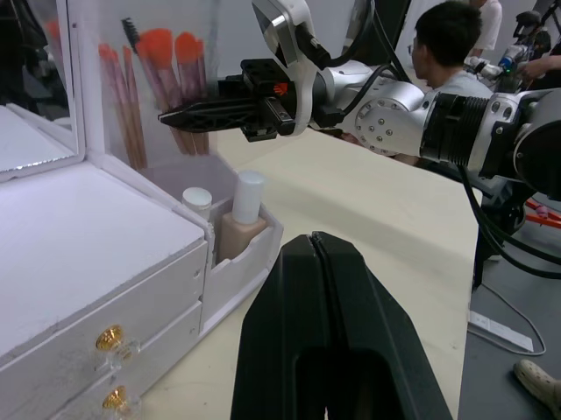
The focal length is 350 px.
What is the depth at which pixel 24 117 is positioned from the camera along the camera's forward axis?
26.1cm

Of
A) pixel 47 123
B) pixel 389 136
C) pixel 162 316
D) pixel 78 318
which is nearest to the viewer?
pixel 78 318

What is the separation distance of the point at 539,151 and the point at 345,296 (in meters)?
0.253

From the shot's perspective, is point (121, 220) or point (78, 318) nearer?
point (78, 318)

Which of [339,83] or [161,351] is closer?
[161,351]

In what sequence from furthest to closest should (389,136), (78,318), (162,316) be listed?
1. (389,136)
2. (162,316)
3. (78,318)

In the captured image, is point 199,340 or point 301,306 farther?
point 199,340

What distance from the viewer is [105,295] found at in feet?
0.523

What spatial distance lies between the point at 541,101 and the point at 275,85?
0.200 meters

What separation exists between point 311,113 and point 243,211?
0.357 ft

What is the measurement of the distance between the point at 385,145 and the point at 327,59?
0.108 m

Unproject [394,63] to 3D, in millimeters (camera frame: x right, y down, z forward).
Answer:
(104, -131, 312)

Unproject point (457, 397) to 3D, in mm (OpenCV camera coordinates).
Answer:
(144, 154, 277)

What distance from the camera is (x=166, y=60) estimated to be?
0.253 m

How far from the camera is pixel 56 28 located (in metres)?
0.211

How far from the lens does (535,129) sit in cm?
24.3

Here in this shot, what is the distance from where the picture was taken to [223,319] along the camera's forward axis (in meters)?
0.305

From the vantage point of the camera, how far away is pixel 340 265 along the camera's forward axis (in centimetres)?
7.5

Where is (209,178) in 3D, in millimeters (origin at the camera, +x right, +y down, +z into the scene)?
(-69, -29, 341)

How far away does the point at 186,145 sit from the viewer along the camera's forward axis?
306mm

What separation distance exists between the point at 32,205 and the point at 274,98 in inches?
7.31

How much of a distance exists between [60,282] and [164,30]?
0.594ft

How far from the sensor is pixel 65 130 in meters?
0.246
